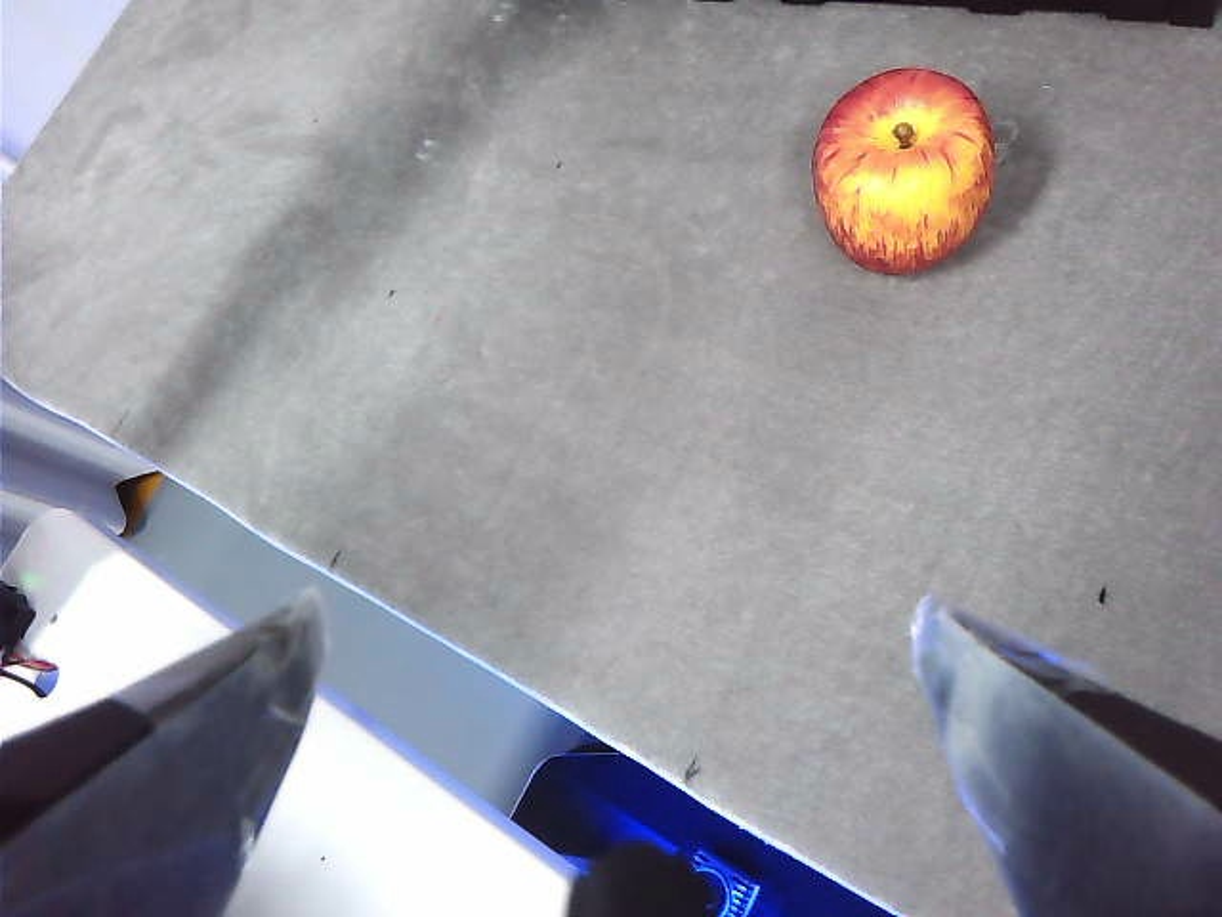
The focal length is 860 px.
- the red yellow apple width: 6.7 cm
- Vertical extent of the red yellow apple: 6.6 cm
